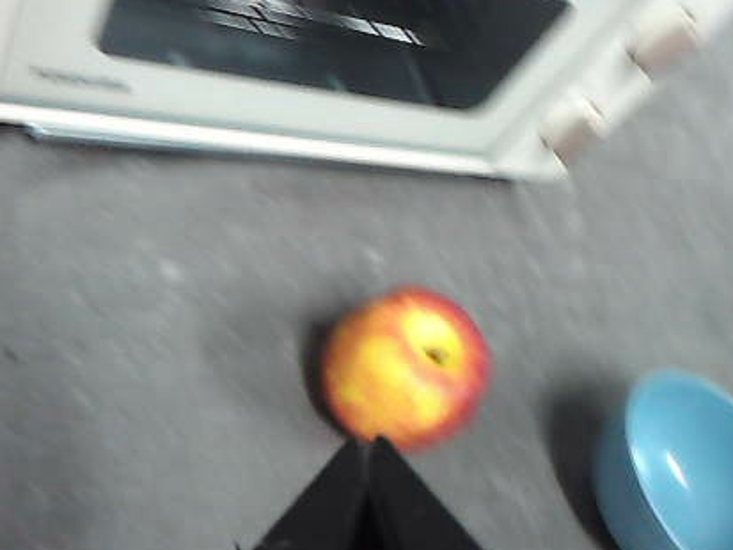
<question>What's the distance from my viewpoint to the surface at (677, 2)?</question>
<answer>43.1 cm</answer>
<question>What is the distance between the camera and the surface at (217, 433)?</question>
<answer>36.0 cm</answer>
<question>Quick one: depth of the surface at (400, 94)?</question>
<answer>45.5 cm</answer>
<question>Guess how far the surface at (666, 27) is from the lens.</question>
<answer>44.0 cm</answer>
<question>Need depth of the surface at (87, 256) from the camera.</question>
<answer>37.9 cm</answer>
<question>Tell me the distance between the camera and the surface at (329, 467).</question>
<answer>11.0 cm</answer>
